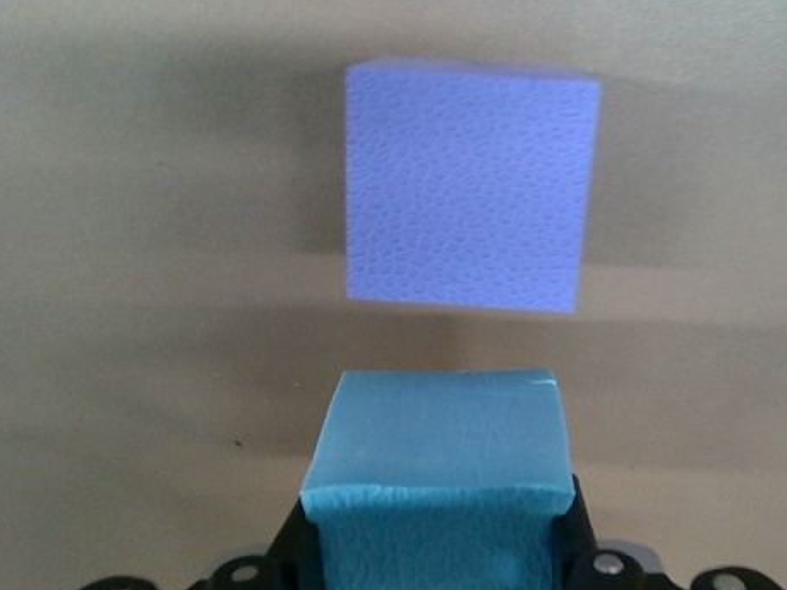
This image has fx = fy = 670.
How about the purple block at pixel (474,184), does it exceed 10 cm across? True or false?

False

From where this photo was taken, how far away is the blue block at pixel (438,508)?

The blue block at pixel (438,508) sits about 13.5 cm away.

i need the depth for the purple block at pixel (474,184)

Roughly 16.1 cm.

